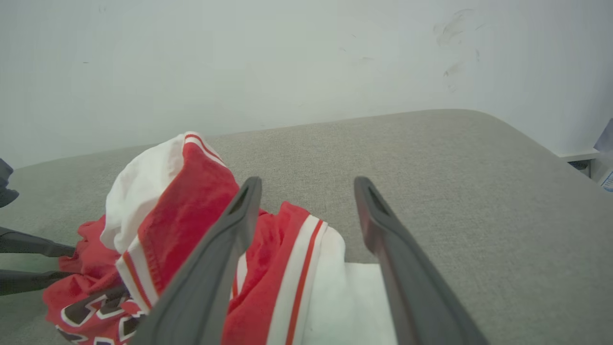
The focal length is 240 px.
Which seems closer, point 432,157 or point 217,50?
point 432,157

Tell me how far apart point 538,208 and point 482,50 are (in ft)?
1.479

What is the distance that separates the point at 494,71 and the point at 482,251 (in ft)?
1.761

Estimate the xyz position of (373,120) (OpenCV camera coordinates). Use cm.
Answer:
(12.5, -9.1, 42.5)

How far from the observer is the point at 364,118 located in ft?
1.451

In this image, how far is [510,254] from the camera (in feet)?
0.610

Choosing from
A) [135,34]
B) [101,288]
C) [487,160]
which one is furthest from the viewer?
[135,34]

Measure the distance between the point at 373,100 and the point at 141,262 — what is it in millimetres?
561

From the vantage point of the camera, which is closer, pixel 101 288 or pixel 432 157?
pixel 101 288

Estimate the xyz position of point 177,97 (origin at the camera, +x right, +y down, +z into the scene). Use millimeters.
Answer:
(-312, -176, 567)

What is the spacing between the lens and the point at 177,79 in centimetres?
54.1

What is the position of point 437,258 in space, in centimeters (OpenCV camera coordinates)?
(11.0, 7.4, 19.1)

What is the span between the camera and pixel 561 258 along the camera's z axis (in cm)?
17.7

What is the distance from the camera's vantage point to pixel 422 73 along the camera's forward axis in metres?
0.533

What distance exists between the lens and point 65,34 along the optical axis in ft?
1.581

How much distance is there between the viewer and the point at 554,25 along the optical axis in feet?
1.538

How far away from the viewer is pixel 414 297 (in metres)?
0.060

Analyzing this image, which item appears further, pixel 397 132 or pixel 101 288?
pixel 397 132

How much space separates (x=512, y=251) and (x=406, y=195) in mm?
98

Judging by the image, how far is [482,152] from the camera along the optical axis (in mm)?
297

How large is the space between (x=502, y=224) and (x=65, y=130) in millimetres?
953

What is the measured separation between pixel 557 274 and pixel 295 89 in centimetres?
52.3

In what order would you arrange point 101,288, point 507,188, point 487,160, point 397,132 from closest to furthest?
point 101,288, point 507,188, point 487,160, point 397,132
